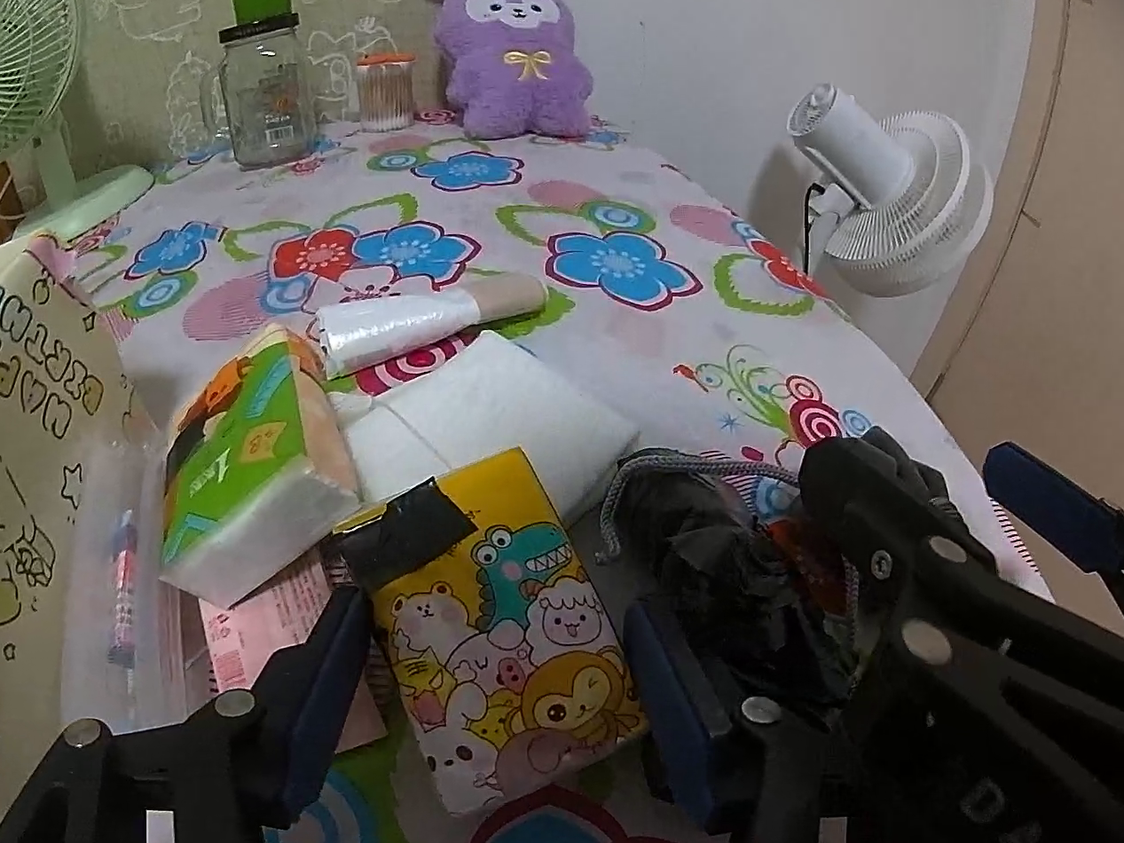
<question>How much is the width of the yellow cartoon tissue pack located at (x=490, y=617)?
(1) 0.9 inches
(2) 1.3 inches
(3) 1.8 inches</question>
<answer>3</answer>
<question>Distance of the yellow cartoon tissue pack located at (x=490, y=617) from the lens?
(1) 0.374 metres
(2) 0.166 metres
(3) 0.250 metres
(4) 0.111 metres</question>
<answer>4</answer>
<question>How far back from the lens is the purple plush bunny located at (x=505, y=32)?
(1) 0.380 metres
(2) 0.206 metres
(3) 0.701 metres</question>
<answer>1</answer>
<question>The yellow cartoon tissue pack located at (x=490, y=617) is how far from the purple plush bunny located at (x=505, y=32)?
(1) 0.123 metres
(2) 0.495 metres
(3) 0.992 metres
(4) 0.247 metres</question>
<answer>2</answer>
